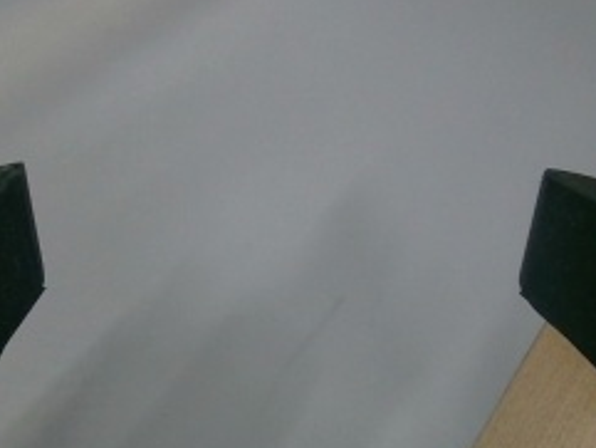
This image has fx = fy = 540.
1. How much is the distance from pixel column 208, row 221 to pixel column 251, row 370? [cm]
~4.2 cm
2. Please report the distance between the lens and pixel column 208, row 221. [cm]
~14.8 cm
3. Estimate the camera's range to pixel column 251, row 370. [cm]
~13.1 cm
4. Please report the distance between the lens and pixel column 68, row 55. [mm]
~167 mm
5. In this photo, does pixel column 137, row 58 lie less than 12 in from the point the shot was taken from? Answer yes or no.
yes
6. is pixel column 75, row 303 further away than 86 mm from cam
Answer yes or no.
yes
